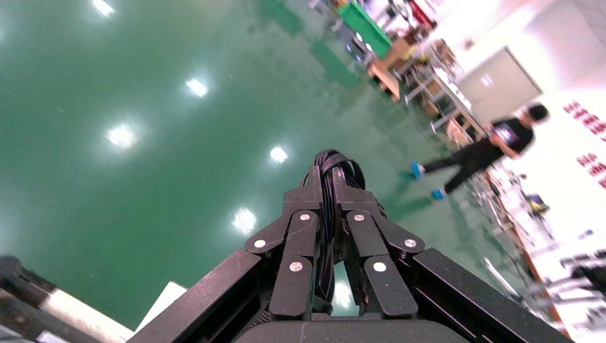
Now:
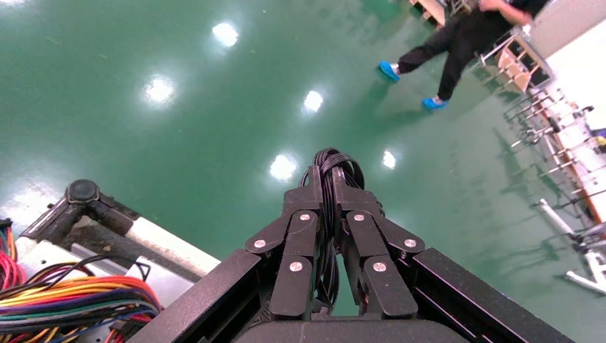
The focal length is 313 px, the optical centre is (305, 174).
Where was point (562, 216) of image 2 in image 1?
[505, 276]
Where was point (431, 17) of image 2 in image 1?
[387, 89]
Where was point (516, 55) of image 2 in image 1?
[461, 125]
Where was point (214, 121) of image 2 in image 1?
[168, 176]
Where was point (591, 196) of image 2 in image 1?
[531, 256]
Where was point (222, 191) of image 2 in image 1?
[168, 248]
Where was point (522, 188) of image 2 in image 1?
[471, 247]
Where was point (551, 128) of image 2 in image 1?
[492, 192]
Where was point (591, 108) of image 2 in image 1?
[524, 175]
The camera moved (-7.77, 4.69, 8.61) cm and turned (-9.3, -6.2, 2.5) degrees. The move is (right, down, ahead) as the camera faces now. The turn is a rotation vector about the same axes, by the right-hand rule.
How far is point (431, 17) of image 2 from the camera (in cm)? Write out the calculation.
Same point in image 1: (387, 89)
Lens distortion: small
With the camera's turn undone = (387, 89) rotated by (9.3, 6.2, -2.5) degrees = (426, 22)
Disparity in x = 426 - 431 = -5 px, too small to triangulate
Depth by eye ≈ 542.6 cm
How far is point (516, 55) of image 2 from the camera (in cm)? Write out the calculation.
Same point in image 1: (461, 125)
Lens distortion: small
With the camera's turn undone = (461, 125) rotated by (9.3, 6.2, -2.5) degrees = (510, 58)
Disparity in x = 510 - 516 = -6 px, too small to triangulate
Depth by eye ≈ 683.3 cm
